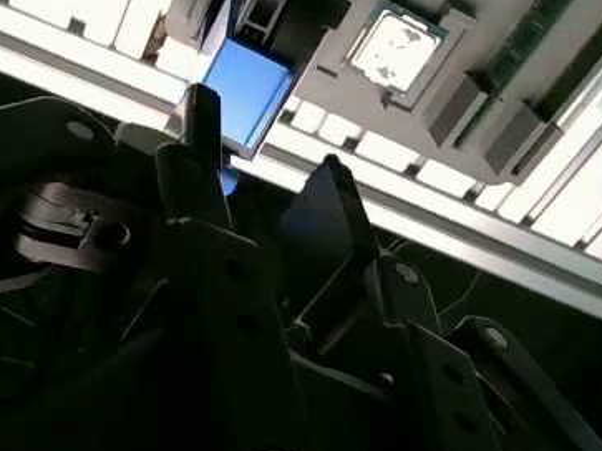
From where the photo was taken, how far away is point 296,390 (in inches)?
3.06

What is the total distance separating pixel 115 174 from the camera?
0.106 metres

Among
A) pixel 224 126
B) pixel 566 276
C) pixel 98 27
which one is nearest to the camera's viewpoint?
pixel 224 126

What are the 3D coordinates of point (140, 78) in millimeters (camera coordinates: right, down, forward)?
(-85, -78, 337)

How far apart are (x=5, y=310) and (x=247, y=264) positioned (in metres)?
1.461

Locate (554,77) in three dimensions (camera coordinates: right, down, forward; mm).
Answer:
(127, -75, 348)

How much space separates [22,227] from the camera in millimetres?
100

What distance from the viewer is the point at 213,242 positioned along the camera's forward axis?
93 mm

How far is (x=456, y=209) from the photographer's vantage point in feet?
1.307

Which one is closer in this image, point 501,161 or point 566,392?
point 501,161

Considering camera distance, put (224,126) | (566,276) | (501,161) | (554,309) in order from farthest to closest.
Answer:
1. (554,309)
2. (566,276)
3. (501,161)
4. (224,126)

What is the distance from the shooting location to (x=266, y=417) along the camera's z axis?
71 millimetres

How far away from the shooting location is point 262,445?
0.068 m

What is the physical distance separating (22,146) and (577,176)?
1.175ft

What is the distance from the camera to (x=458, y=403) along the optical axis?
92 millimetres

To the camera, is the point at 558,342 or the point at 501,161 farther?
the point at 558,342

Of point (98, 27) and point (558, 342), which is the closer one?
point (98, 27)

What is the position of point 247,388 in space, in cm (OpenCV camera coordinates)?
(-0.6, 1.8, 7.3)

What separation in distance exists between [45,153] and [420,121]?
27.9cm

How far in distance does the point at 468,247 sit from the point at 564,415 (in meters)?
0.306

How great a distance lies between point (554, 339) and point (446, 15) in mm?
1486

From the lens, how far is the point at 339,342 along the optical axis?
121 millimetres

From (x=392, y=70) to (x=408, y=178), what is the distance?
78 millimetres
